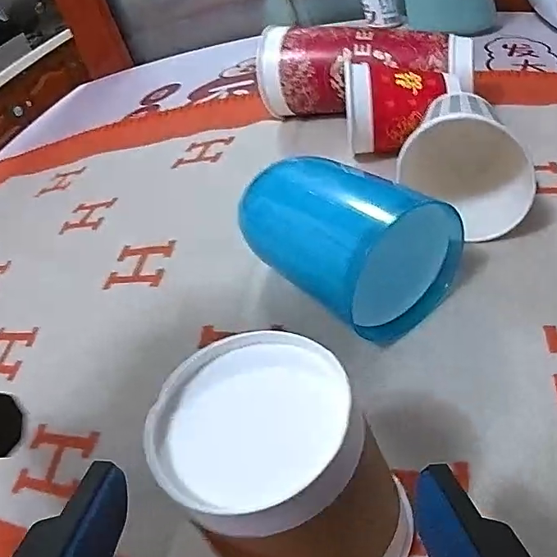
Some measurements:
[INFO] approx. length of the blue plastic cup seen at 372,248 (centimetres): 11.8
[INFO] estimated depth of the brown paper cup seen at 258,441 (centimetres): 12.2
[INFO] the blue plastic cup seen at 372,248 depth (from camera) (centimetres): 19.6
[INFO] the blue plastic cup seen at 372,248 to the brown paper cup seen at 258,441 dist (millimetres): 106
